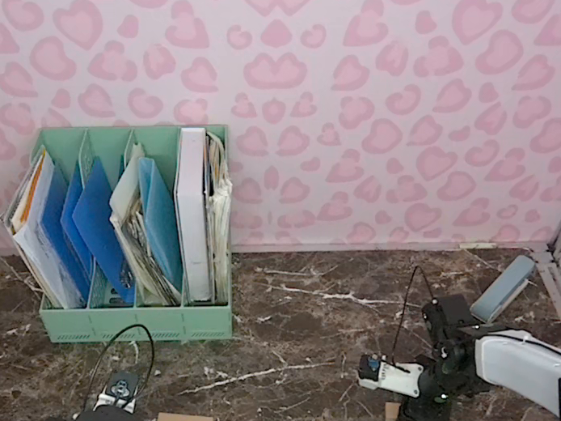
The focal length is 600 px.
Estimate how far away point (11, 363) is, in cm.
107.0
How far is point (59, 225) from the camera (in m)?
0.970
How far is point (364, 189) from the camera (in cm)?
117.3
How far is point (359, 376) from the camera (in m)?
0.917
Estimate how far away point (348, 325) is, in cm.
111.3
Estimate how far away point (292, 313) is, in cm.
113.0
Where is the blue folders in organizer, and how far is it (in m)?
(84, 231), 1.008 m
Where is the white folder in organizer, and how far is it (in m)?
(192, 208), 0.961 m
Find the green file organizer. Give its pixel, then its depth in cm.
(116, 233), 97.3 cm
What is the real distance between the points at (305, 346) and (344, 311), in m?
0.115
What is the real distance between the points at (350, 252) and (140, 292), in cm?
44.0
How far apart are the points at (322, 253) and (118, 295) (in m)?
0.414
